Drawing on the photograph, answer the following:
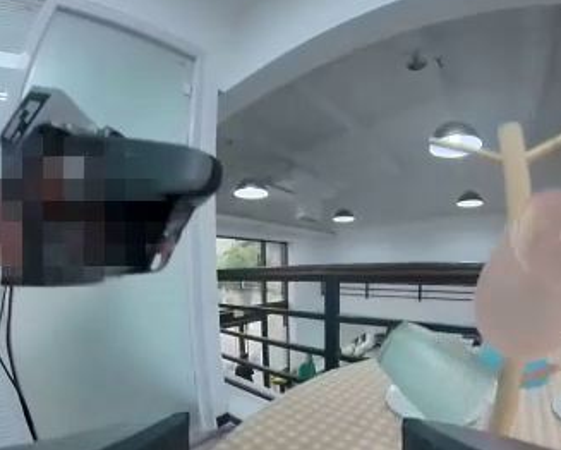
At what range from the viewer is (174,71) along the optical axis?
4.929ft

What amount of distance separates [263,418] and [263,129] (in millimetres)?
4729

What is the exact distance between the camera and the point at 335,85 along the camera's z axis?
361.8cm

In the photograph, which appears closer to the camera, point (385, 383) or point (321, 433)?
point (321, 433)

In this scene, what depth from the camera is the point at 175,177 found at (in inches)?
6.21

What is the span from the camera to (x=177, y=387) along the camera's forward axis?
1.22 metres

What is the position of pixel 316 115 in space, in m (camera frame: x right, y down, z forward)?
(0.568, -1.801, 4.287)

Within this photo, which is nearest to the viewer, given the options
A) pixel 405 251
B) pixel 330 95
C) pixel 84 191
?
pixel 84 191

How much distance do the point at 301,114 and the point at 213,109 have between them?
2901 millimetres

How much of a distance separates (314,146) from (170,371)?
15.574 ft

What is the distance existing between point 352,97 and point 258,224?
3458 mm

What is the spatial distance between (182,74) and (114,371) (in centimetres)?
171.1

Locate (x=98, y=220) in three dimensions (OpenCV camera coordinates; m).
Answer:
(-0.140, -0.010, 0.183)

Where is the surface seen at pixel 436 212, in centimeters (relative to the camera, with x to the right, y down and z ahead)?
(397.5, -48.9, 617.2)

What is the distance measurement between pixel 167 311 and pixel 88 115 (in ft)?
3.47

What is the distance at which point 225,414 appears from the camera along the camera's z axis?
133.5 centimetres

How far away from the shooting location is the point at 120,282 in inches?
44.18

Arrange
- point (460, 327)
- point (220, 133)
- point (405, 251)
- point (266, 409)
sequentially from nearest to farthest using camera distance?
1. point (266, 409)
2. point (460, 327)
3. point (220, 133)
4. point (405, 251)

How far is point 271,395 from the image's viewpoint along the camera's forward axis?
1.32m

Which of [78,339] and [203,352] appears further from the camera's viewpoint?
[203,352]

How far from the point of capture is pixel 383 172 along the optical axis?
6.02 m

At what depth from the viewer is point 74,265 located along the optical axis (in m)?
0.18

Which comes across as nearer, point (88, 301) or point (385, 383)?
point (385, 383)
